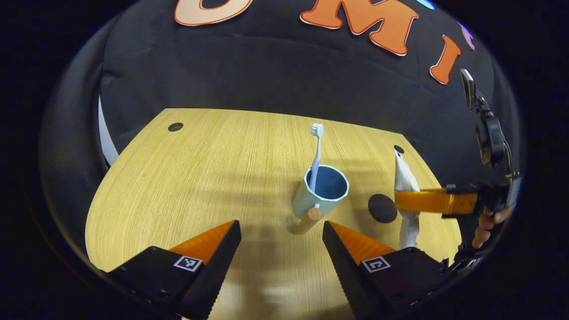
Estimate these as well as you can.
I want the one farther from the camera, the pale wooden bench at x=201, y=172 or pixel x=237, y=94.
pixel x=237, y=94
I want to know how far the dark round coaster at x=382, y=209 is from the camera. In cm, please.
34.1 cm
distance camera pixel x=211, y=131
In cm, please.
45.0 cm
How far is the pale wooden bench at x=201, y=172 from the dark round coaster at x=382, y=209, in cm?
46.1 cm
